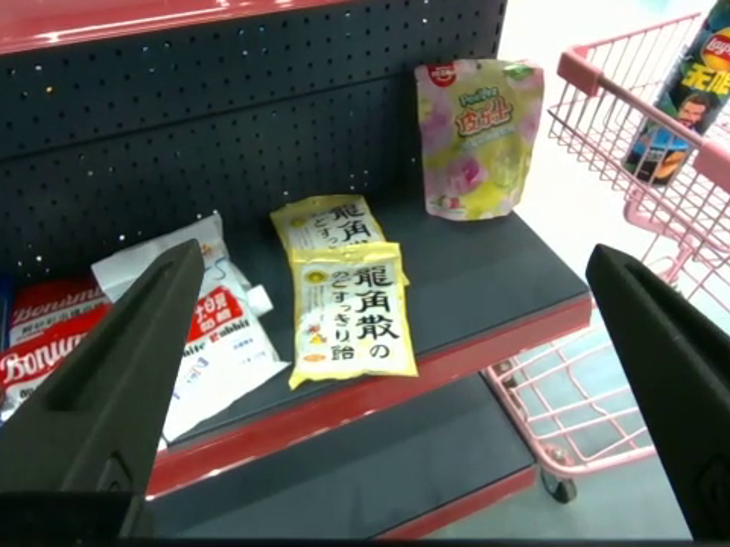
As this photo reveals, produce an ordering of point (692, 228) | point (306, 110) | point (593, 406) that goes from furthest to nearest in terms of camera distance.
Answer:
point (593, 406)
point (306, 110)
point (692, 228)

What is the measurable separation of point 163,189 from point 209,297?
0.17 m

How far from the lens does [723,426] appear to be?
79 millimetres

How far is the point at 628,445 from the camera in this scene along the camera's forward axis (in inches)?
38.57

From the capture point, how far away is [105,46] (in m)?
0.49

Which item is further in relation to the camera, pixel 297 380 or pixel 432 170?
pixel 432 170

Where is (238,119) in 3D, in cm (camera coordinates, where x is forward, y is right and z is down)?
(59.6, -15.0, -18.3)

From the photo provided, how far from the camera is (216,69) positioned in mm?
550

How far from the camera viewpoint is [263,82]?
0.58 metres

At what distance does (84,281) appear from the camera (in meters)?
0.61

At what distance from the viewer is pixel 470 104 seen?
0.63m

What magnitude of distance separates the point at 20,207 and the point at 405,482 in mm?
687

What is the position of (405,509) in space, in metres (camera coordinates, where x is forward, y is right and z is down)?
(0.812, 0.067, 0.389)

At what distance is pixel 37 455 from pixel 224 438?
44.8 cm

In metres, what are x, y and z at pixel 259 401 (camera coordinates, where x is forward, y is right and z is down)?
(0.502, -0.106, 0.131)

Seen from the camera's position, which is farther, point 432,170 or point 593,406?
point 593,406

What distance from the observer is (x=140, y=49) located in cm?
50.9

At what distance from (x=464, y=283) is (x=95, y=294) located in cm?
44.2

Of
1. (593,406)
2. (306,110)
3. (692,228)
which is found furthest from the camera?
(593,406)

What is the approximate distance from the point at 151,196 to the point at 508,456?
2.329 feet

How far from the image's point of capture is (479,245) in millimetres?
665

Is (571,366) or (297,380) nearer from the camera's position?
(297,380)

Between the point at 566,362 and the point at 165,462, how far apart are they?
2.960ft
